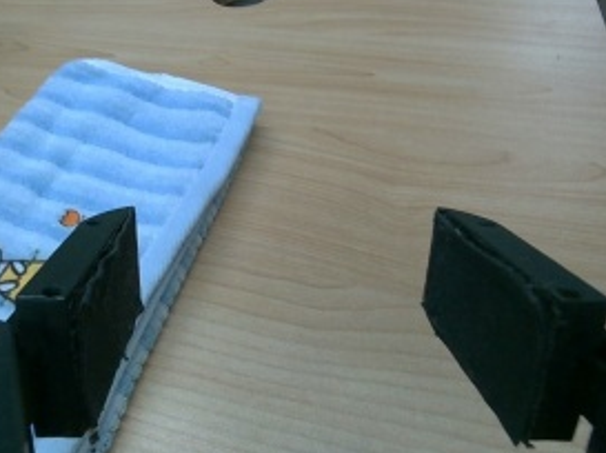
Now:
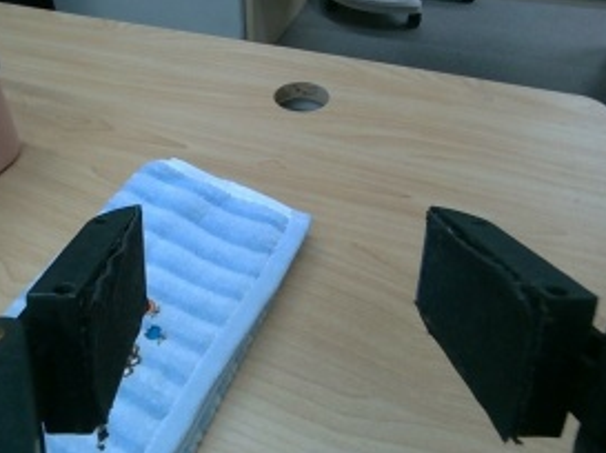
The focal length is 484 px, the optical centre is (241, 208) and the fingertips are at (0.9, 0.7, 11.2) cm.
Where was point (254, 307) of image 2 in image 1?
[199, 201]
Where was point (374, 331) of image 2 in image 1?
[346, 215]
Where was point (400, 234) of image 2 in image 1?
[366, 112]
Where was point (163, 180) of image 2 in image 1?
[82, 81]
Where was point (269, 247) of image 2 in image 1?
[213, 135]
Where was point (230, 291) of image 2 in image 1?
[169, 188]
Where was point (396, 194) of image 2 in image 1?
[358, 73]
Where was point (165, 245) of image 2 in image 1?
[88, 149]
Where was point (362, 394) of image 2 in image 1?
[339, 283]
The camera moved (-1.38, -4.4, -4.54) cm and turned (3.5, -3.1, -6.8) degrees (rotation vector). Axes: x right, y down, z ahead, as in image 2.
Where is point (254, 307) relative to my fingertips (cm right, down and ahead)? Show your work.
Same point in image 1: (199, 201)
Lens distortion: small
Corrected for the turn = (199, 201) rotated by (-3.5, 3.1, 6.8) degrees = (225, 227)
Disparity in y = 227 - 307 = -80 px
Pixels from centre = 227 - 208 = 19 px
Depth = (focal length * move down - pixels from centre * move ahead) / disparity = (484 * (-4.4) - 19 * (-4.54)) / (-80) = (-2129.6 - (-86.26)) / (-80) = -2043.34 / (-80) = 25.5 cm
Right of the camera = (x - centre x) * depth / focal length = (254 - 241) * 25.5 / 484 = 0.7 cm
Down from the camera = (y - centre y) * depth / focal length = (307 - 208) * 25.5 / 484 = 5.2 cm
Offset = (right, down, depth) - fingertips = (0.7, 5.2, 25.5) - (0.9, 0.7, 11.2) = (-0.2, 4.5, 14.3) cm
Between the fingers? no
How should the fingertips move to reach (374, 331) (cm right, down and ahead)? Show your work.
Same point in image 1: (346, 215)
Lens distortion: small
Corrected for the turn = (346, 215) rotated by (-3.5, 3.1, 6.8) degrees = (371, 259)
Disparity in y = 259 - 331 = -72 px
Pixels from centre = 259 - 208 = 51 px
Depth = (focal length * move down - pixels from centre * move ahead) / disparity = (484 * (-4.4) - 51 * (-4.54)) / (-72) = (-2129.6 - (-231.54)) / (-72) = -1898.06 / (-72) = 26.4 cm
Right of the camera = (x - centre x) * depth / focal length = (374 - 241) * 26.4 / 484 = 7.3 cm
Down from the camera = (y - centre y) * depth / focal length = (331 - 208) * 26.4 / 484 = 6.7 cm
Offset = (right, down, depth) - fingertips = (7.3, 6.7, 26.4) - (0.9, 0.7, 11.2) = (6.4, 6.0, 15.2) cm
Between the fingers? no
